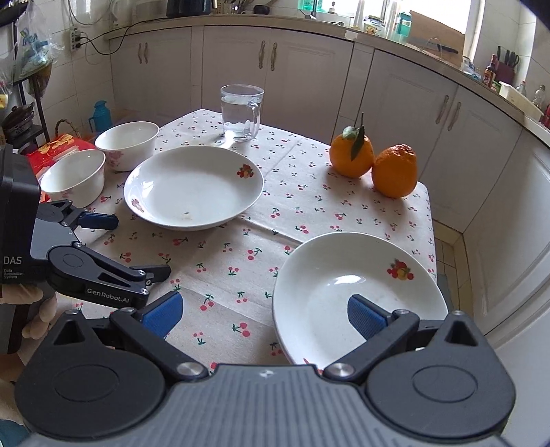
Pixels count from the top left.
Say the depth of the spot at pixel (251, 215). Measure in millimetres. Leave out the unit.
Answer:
327
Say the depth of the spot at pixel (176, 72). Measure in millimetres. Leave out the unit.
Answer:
1187
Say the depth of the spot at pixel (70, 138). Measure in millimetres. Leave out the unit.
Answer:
499
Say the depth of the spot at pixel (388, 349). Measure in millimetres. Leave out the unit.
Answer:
65
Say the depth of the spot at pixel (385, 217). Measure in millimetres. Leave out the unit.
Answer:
358
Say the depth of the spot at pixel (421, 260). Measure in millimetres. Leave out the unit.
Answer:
307
